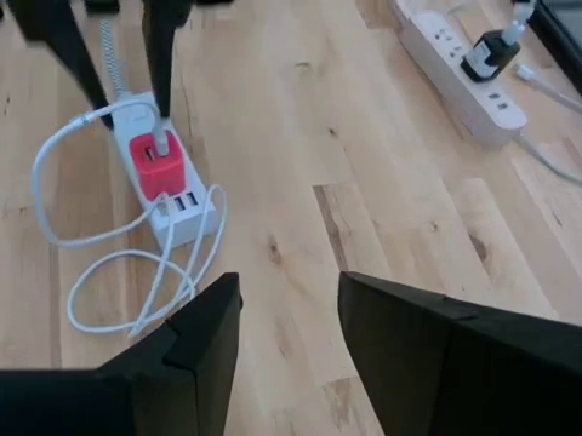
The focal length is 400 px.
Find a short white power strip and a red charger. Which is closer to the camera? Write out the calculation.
Short white power strip: at (492, 115), depth: about 38.6 cm
Red charger: at (160, 168), depth: about 27.2 cm
Compare the depths: 27.2 < 38.6
Closer: red charger
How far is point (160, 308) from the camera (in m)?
0.301
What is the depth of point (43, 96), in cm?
37.7
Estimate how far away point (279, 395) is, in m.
0.279
